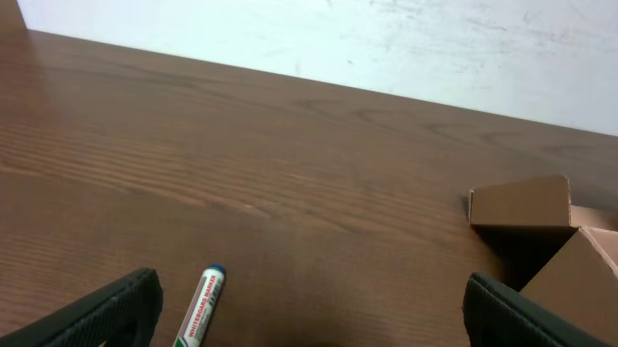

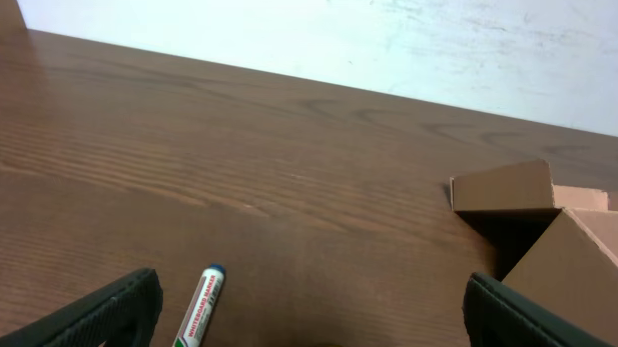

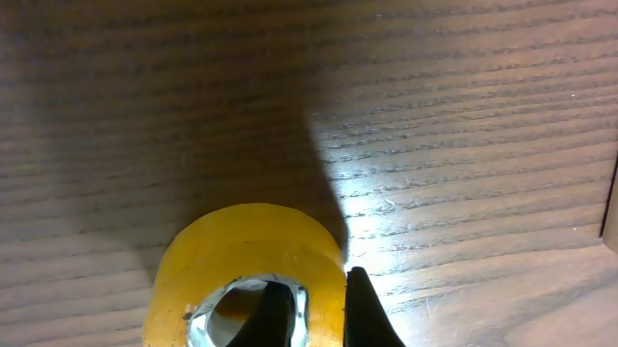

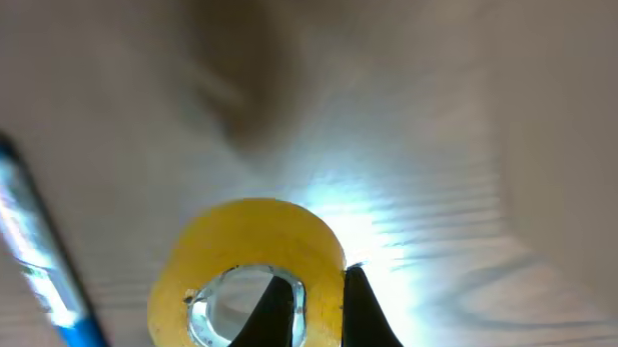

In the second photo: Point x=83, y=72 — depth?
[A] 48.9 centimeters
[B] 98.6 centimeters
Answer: A
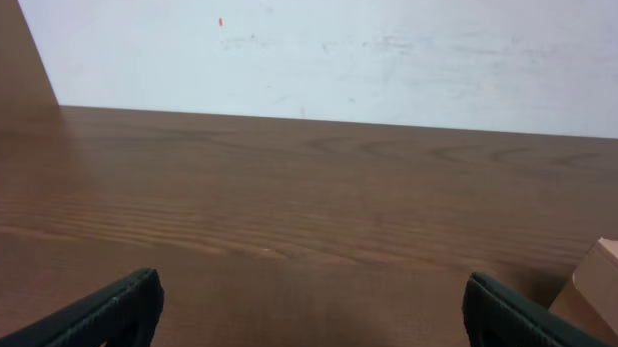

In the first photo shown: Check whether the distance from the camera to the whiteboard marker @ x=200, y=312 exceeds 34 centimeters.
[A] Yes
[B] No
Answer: B
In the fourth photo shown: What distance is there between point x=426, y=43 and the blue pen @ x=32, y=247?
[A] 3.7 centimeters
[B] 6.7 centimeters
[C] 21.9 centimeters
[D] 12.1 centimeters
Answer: C
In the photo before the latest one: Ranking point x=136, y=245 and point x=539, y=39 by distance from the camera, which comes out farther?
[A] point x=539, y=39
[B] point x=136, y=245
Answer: B
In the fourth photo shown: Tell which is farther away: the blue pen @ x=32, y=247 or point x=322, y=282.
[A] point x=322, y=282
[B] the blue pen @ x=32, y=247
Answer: B
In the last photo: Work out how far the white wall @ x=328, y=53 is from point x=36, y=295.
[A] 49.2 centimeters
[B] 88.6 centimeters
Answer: A
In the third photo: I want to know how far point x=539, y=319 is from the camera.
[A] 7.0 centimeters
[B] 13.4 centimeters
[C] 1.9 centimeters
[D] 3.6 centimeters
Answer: B
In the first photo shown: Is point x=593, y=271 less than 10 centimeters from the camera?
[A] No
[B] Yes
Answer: A
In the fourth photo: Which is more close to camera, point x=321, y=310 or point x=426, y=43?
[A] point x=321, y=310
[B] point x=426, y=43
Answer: A
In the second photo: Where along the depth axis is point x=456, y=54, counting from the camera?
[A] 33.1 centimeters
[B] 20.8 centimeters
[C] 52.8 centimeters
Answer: C
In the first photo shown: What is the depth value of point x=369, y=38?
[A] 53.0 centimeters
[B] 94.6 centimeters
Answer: A
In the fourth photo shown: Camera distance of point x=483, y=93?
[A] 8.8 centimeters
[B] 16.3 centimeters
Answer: B
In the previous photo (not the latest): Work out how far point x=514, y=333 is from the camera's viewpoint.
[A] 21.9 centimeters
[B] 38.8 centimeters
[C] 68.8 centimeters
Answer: A
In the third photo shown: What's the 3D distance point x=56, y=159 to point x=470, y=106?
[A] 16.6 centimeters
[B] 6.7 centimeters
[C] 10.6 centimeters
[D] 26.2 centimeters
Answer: C
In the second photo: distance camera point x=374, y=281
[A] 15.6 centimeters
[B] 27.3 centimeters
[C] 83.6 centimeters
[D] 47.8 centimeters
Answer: B
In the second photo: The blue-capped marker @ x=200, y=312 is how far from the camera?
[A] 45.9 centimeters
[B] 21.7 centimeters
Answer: B
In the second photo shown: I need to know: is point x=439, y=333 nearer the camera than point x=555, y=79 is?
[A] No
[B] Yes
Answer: B
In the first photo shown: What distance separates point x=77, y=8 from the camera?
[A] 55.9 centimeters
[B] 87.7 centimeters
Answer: A
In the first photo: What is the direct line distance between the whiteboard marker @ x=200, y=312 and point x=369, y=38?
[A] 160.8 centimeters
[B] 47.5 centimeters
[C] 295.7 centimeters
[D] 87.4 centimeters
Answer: B
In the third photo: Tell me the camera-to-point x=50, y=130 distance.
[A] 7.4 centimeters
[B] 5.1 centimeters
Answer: A
